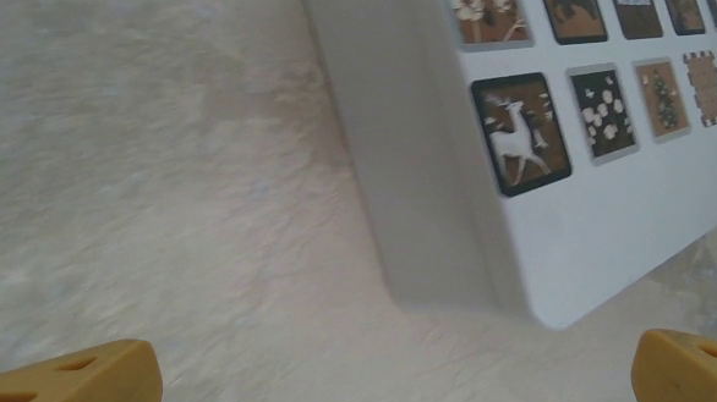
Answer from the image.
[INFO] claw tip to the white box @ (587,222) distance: 10.6 centimetres.
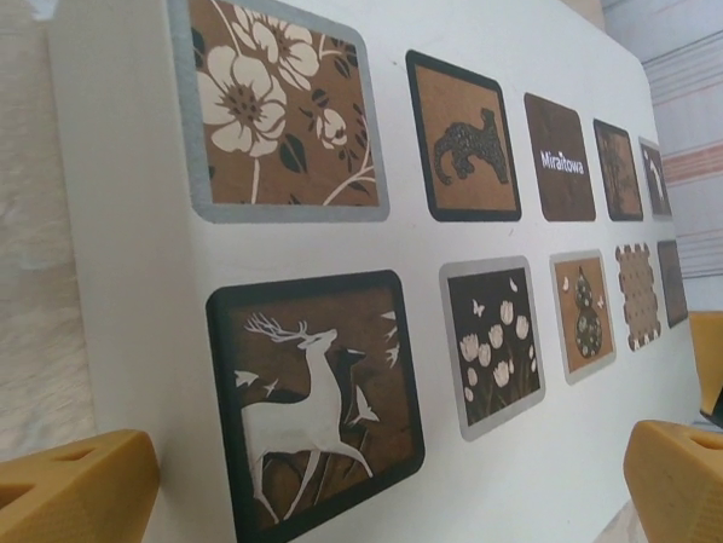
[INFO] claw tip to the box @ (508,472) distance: 4.0 centimetres.
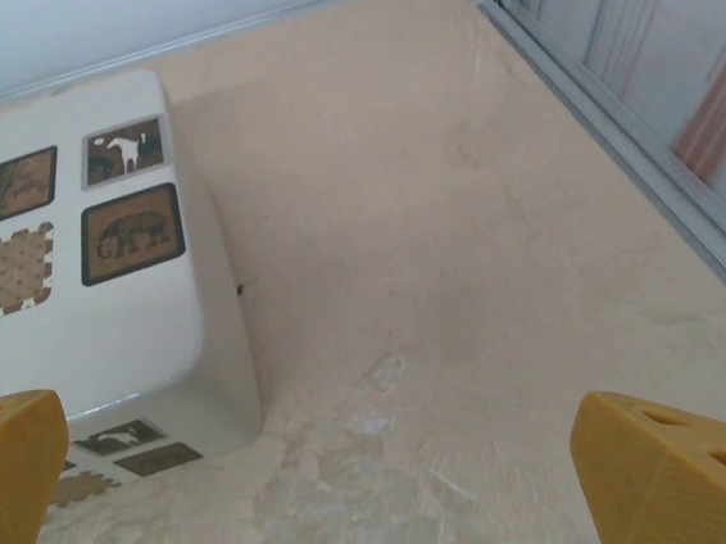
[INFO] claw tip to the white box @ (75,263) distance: 13.1 centimetres.
